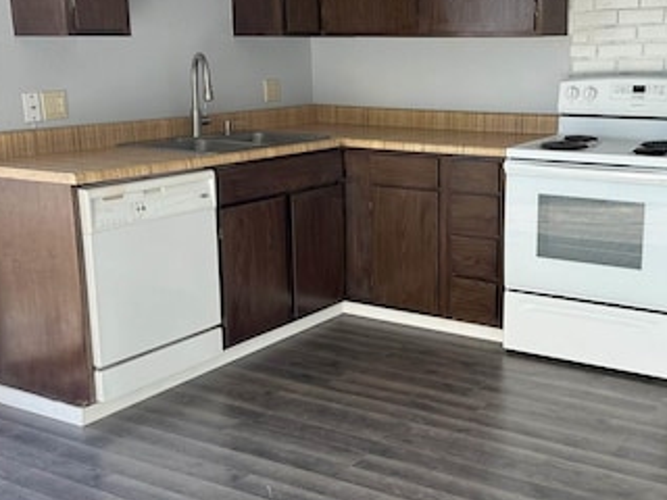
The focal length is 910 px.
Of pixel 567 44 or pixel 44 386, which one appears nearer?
pixel 44 386

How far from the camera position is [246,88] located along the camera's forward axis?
482 centimetres

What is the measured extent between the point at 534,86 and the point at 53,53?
2.22 metres

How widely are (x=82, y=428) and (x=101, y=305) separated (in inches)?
18.6

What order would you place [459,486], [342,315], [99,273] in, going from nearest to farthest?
[459,486]
[99,273]
[342,315]

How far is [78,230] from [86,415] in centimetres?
71

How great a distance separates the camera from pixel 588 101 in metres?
4.15

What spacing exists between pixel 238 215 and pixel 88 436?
1.08 meters

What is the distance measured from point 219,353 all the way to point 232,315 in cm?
17

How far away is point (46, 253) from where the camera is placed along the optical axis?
3.44 meters

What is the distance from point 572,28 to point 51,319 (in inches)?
105

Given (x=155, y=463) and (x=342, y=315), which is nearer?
(x=155, y=463)

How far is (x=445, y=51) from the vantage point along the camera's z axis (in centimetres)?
472

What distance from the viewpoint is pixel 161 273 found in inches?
143

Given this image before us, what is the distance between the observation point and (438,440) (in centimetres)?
321

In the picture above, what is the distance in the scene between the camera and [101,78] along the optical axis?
13.3 ft

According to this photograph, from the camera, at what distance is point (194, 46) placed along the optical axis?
14.7 feet

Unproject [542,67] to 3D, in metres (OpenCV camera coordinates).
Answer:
(1.04, -0.91, 4.41)

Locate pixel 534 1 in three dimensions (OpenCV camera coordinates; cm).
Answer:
(93, -115, 410)

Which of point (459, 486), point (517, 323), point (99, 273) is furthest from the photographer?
point (517, 323)

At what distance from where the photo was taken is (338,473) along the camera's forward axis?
9.83ft

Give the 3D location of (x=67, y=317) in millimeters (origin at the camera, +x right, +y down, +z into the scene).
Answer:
(-963, 248, 3449)
